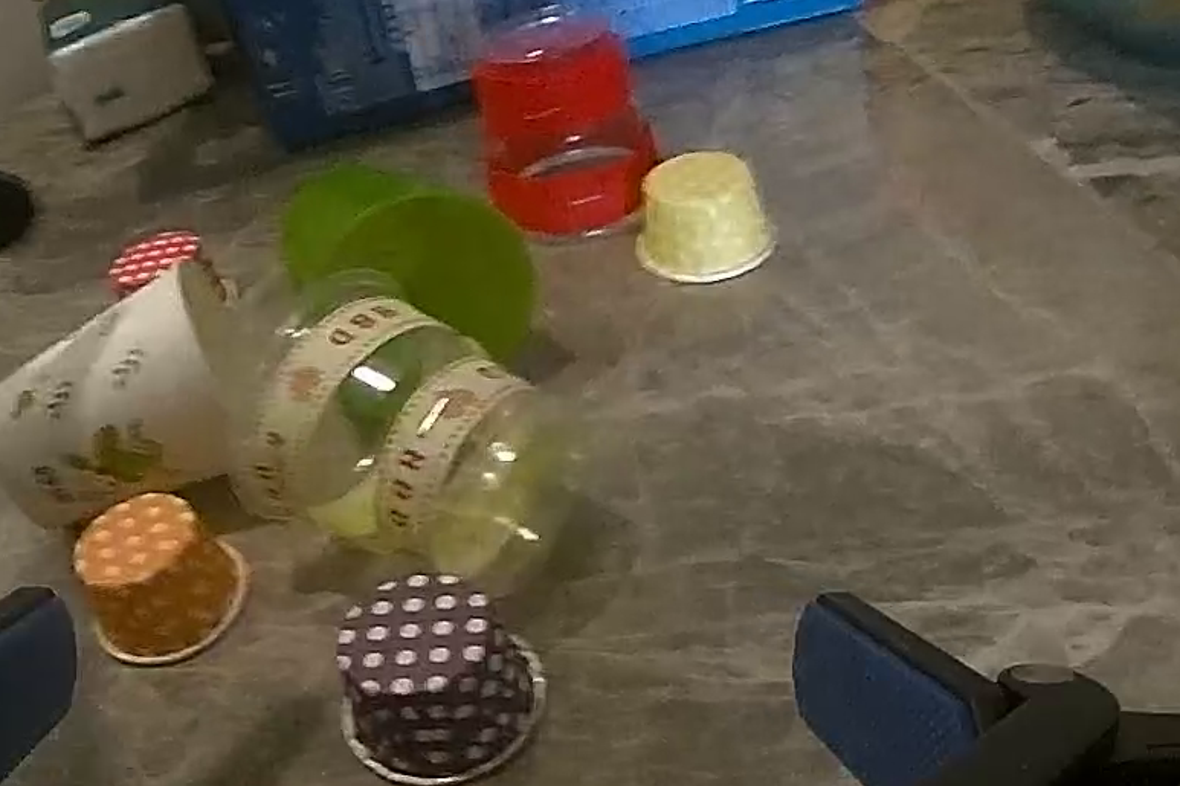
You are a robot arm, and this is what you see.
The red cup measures 0.059 m across.
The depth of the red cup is 0.401 m.
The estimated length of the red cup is 0.082 m.
